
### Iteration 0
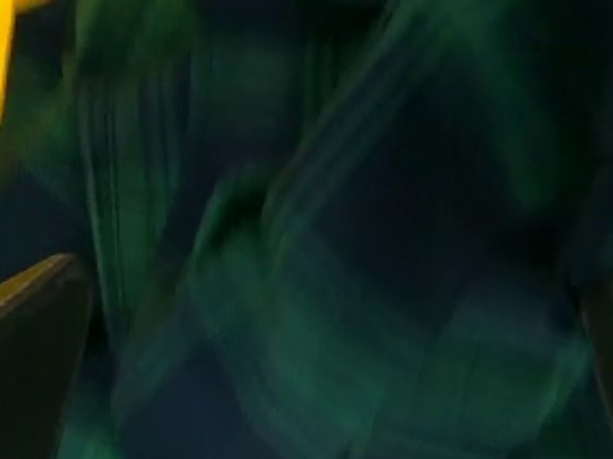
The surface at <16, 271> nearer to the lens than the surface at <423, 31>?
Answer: Nope.
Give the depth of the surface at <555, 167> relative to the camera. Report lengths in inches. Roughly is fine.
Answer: 6 inches.
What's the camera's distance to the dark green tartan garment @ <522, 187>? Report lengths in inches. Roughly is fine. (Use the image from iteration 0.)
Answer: 6 inches.

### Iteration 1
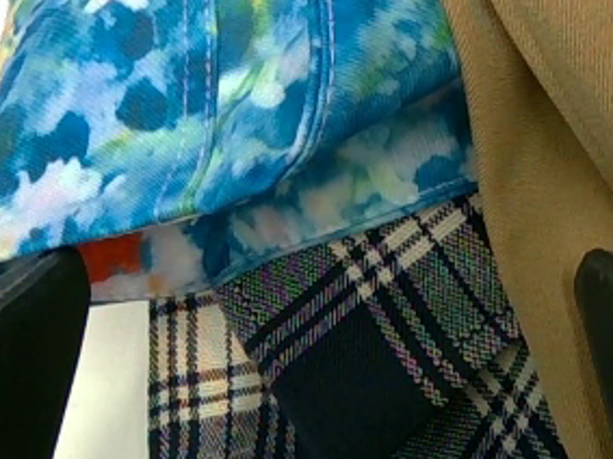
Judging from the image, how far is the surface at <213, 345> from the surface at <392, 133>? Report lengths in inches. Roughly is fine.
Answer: 3 inches.
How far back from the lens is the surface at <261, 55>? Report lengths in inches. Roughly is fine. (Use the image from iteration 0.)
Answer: 8 inches.
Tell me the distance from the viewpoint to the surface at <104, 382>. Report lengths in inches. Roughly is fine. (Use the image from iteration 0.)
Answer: 10 inches.
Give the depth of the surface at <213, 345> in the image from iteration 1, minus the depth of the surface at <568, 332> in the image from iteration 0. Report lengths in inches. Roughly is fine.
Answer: 2 inches.
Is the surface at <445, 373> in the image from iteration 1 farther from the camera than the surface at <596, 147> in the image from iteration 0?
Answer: Yep.
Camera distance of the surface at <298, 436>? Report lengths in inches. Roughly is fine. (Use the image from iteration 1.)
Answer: 7 inches.
